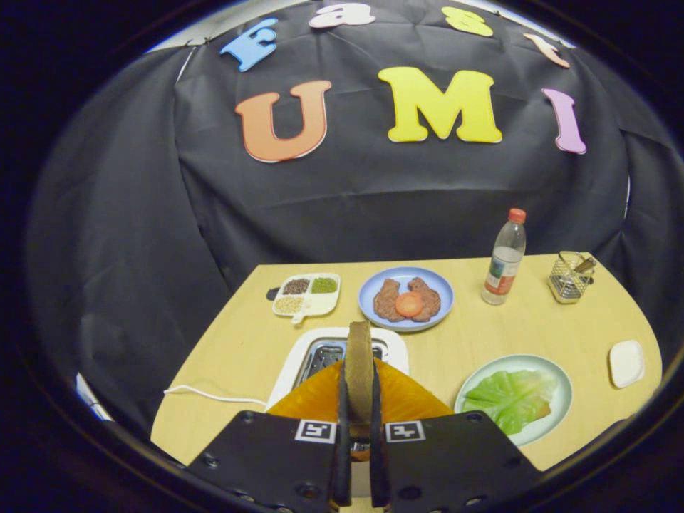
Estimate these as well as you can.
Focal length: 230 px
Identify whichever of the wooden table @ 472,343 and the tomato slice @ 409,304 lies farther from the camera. the tomato slice
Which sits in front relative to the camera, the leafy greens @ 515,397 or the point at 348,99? the leafy greens @ 515,397
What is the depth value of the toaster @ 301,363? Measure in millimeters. 203 millimeters
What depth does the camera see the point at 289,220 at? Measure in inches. 28.8 inches
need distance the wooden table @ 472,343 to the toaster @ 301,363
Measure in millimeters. 323 millimeters
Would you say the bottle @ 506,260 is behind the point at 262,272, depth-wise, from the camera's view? no
